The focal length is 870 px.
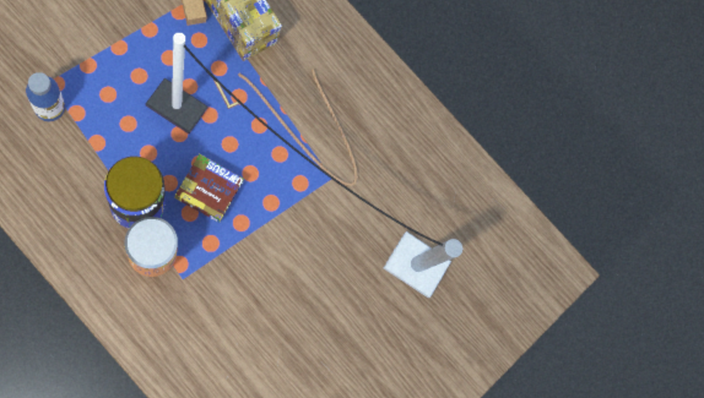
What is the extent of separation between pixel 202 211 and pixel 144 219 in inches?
5.03

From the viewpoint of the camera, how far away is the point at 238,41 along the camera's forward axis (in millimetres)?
1363

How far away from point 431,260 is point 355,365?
21.1 centimetres

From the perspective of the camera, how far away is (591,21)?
2.523 m

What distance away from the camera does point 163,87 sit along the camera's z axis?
1353mm

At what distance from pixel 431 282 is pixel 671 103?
1.443 meters

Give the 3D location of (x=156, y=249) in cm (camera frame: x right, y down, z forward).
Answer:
(-27.5, 7.1, 120.7)

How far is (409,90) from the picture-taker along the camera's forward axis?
1457 millimetres

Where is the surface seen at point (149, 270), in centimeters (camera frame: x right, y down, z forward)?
(-28.9, 10.1, 122.0)

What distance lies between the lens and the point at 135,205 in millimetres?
1172

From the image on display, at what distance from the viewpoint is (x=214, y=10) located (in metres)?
1.395

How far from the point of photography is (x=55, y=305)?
206.0 centimetres

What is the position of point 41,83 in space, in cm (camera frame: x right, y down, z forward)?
(-44.4, -16.5, 121.2)

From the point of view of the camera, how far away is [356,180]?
139.9 cm

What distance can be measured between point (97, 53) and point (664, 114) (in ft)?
5.674

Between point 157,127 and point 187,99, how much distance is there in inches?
2.54

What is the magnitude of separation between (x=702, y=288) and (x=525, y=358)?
1.806 ft

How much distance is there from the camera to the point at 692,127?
2.519 metres
